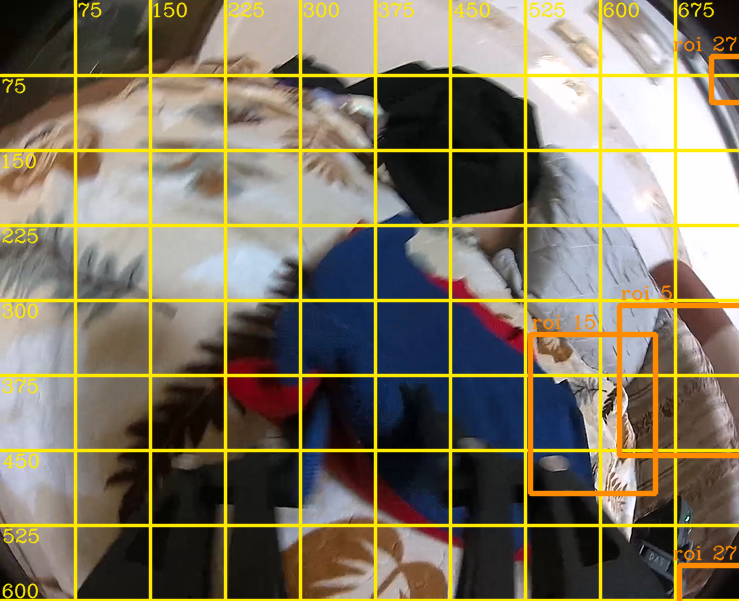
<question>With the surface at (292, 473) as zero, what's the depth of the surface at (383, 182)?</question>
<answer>33.5 centimeters</answer>
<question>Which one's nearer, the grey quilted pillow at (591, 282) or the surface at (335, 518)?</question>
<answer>the surface at (335, 518)</answer>
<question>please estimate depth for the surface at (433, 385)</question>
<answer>17.4 centimeters</answer>
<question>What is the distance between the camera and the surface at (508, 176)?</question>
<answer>44.8 centimeters</answer>
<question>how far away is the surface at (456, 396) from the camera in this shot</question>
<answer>18.0 centimeters</answer>
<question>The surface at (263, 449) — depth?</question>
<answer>7.7 centimeters</answer>
